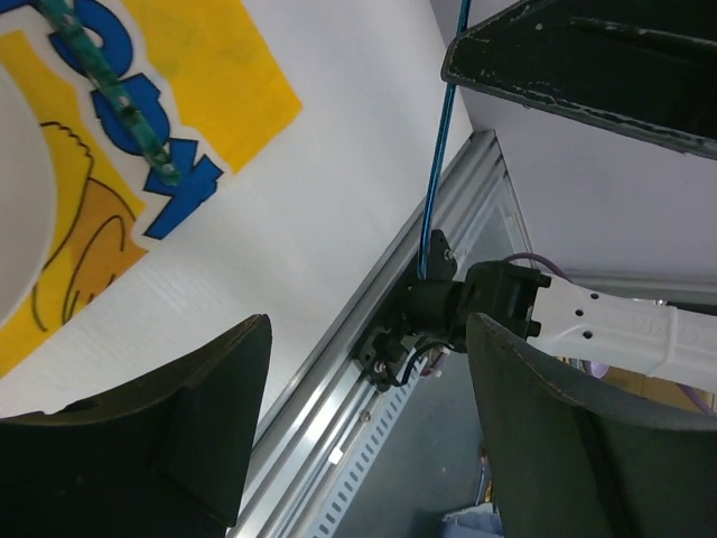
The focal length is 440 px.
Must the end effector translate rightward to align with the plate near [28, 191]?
no
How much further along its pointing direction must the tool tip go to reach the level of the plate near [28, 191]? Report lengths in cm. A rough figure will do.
approximately 9 cm
